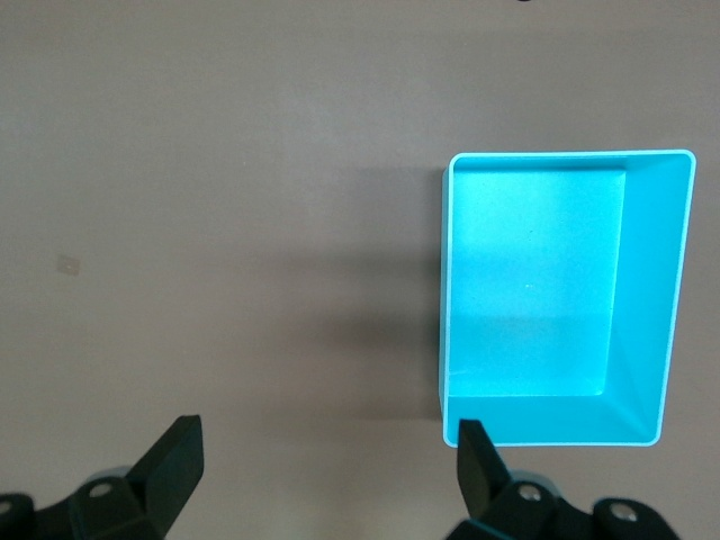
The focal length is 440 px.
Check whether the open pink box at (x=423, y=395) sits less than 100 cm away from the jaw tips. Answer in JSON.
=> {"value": null}
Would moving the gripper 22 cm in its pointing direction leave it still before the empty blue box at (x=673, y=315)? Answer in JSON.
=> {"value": true}
